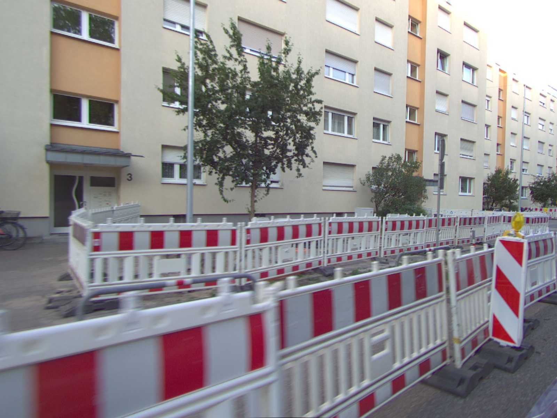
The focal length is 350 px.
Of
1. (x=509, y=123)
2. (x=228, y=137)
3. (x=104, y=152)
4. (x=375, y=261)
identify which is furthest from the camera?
(x=509, y=123)

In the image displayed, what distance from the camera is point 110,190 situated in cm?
1262

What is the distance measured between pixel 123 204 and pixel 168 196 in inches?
90.0

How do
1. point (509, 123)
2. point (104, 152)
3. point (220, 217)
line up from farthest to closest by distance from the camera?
point (509, 123) → point (220, 217) → point (104, 152)

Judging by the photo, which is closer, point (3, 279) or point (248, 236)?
point (248, 236)

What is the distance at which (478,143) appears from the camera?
87.1ft

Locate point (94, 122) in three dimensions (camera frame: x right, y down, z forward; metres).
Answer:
(-7.70, -3.50, 14.72)

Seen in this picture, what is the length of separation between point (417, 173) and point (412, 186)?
219 centimetres

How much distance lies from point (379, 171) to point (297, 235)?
12.1 metres

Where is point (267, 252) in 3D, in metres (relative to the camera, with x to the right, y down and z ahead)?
(-0.29, 1.14, 9.53)

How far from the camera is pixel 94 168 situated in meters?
12.1

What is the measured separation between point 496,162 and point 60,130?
120 feet

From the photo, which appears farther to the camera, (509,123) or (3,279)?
(509,123)

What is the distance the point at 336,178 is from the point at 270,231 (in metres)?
12.8

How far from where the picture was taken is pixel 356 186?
1888cm

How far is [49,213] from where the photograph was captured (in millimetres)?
11614

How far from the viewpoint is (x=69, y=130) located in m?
11.5

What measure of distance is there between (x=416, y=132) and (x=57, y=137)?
19.8 metres

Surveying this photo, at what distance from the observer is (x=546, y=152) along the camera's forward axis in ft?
136

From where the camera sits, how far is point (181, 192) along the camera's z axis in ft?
43.8

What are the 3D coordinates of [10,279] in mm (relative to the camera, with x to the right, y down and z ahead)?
(-4700, 1183, 6253)

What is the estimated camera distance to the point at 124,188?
40.1 ft

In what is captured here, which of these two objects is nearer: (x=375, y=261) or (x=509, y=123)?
(x=375, y=261)
